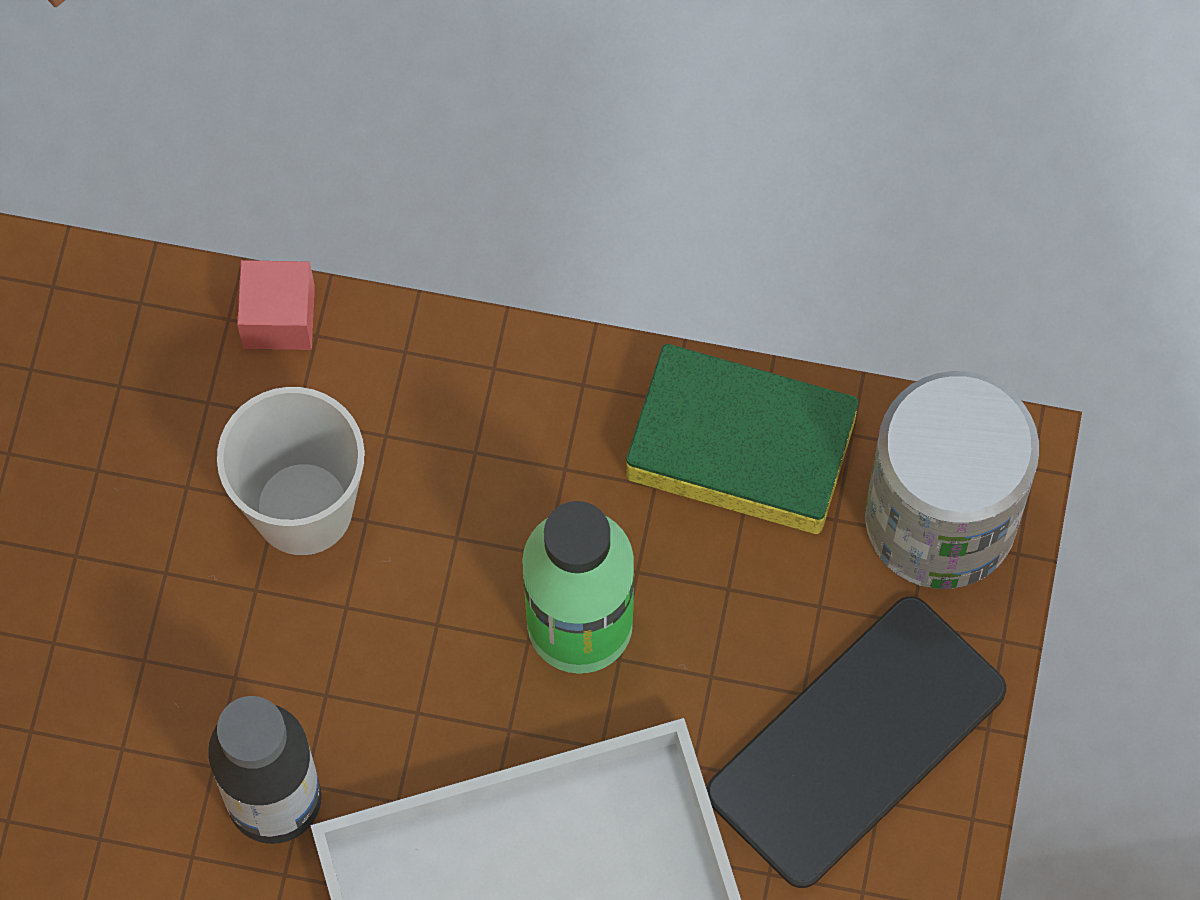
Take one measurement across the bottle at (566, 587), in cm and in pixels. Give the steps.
Actual span ≈ 5.0 cm
Edges: (524, 587), (633, 587)
Span in the image = 633 − 524 = 109 px
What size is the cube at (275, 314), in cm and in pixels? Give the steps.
Actual span ≈ 4.3 cm
Edges: (275, 348), (277, 261)
Span in the image = √((277 − 275)² + (348 − 261)²) = 87 px
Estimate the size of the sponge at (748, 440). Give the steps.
Actual span ≈ 9.9 cm
Edges: (642, 410), (840, 466)
Span in the image = √((840 − 642)² + (466 − 410)²) = 206 px
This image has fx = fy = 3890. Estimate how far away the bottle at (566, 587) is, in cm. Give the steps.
Distance from the camera = focal length × actual span / span in the image = 3890 × 5.0 / 109 = 178.4 cm
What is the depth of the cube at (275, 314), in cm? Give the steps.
Distance from the camera = focal length × actual span / span in the image = 3890 × 4.3 / 87 = 192.3 cm
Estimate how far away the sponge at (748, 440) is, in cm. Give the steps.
Distance from the camera = focal length × actual span / span in the image = 3890 × 9.9 / 206 = 186.9 cm
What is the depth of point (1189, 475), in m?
2.629
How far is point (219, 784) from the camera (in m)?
1.767
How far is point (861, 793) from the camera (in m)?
1.837
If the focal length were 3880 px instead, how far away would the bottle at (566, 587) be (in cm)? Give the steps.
Distance from the camera = focal length × actual span / span in the image = 3880 × 5.0 / 109 = 178.0 cm
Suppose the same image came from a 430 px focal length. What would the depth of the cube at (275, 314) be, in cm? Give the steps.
Distance from the camera = focal length × actual span / span in the image = 430 × 4.3 / 87 = 21.3 cm
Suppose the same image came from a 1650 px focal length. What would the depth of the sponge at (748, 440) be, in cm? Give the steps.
Distance from the camera = focal length × actual span / span in the image = 1650 × 9.9 / 206 = 79.3 cm
